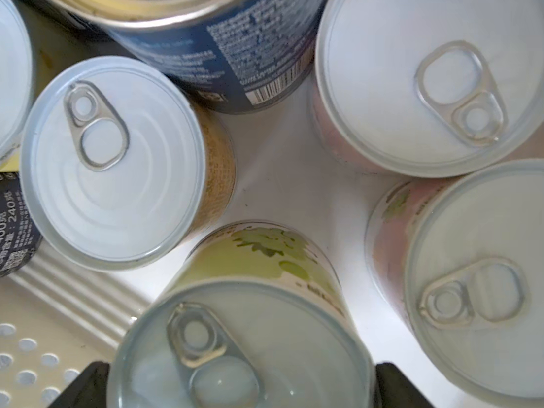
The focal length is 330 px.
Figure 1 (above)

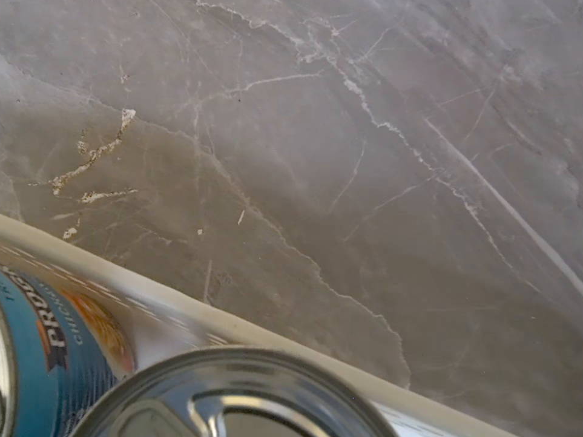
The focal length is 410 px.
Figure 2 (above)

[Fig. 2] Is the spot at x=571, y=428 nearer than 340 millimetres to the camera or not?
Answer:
Yep
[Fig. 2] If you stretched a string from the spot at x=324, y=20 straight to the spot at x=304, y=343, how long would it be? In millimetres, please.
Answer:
Estimated: 174 millimetres.
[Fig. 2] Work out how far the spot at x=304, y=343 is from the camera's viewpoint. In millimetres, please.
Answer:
The camera is 202 millimetres from the spot at x=304, y=343.
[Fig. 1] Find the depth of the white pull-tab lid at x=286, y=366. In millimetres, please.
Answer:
86 millimetres.
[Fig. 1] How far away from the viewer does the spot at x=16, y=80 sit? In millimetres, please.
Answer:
Maybe 119 millimetres.
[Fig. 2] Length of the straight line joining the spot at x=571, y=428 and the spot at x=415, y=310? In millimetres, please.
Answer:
87 millimetres or so.
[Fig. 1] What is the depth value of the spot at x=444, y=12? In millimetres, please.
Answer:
Looks like 111 millimetres.
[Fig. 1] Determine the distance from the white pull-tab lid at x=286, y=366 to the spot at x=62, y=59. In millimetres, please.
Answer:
It comes to 144 millimetres.
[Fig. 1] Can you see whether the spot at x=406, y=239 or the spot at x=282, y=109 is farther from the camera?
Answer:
The spot at x=282, y=109, I'd say.
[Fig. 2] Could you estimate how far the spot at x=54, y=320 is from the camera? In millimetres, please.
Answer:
107 millimetres, roughly.
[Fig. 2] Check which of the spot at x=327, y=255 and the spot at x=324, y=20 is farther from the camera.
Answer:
The spot at x=324, y=20 is the more distant one.
